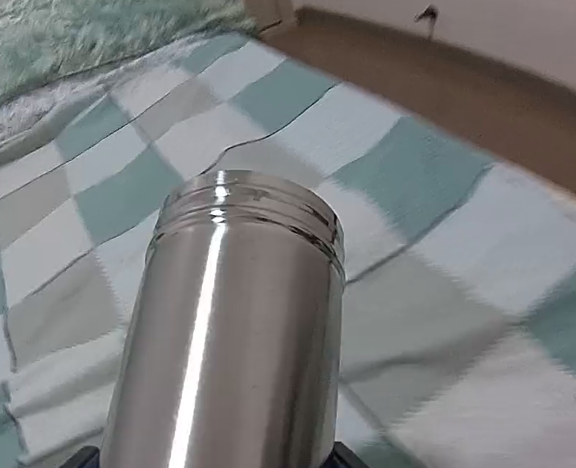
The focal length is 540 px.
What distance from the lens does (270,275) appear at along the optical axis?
137 millimetres

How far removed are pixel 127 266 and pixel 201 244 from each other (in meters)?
0.311

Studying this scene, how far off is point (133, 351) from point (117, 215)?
1.256ft

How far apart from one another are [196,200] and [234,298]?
0.117ft

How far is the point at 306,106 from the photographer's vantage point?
0.541m

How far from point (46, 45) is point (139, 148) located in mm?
328

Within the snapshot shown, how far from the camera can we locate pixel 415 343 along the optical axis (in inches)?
11.95

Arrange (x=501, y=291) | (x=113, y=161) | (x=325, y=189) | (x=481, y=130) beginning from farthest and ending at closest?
(x=481, y=130) > (x=113, y=161) > (x=325, y=189) > (x=501, y=291)

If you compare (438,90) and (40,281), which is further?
(438,90)

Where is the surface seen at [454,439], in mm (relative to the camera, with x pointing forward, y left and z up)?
(260, -90, -103)

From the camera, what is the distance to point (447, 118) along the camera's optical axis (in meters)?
1.490

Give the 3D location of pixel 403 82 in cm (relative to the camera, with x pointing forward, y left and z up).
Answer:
(168.4, -37.8, 49.5)

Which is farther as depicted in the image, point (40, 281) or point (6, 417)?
point (40, 281)

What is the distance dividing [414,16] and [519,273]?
5.297 ft

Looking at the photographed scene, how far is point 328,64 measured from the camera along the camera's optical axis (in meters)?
1.913

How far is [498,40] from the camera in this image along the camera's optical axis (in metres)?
1.457

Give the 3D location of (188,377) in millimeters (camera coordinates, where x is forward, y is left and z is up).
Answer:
(119, 23, -33)

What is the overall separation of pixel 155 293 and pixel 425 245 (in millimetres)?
253

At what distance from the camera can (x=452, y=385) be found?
283 mm

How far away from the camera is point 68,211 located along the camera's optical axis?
52.6cm

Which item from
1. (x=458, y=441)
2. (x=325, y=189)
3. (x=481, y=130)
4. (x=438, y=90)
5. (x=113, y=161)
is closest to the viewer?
(x=458, y=441)

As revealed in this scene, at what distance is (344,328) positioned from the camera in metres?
0.327

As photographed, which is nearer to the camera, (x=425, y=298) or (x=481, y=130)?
(x=425, y=298)
